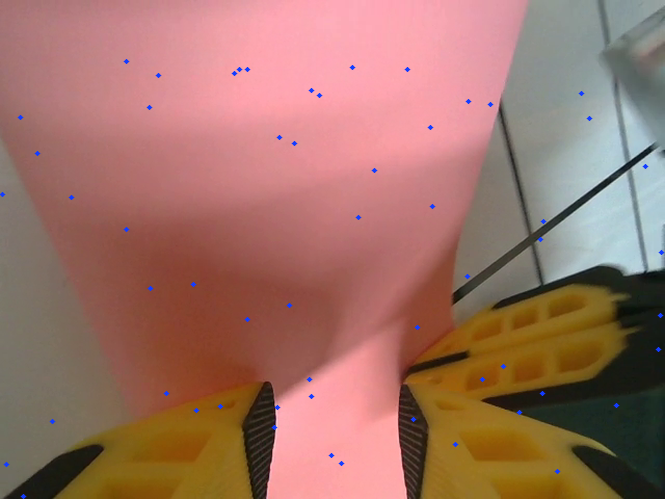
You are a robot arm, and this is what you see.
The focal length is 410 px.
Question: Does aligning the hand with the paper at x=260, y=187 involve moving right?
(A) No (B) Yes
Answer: A

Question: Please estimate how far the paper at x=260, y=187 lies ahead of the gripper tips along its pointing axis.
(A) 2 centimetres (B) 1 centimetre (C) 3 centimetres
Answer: C

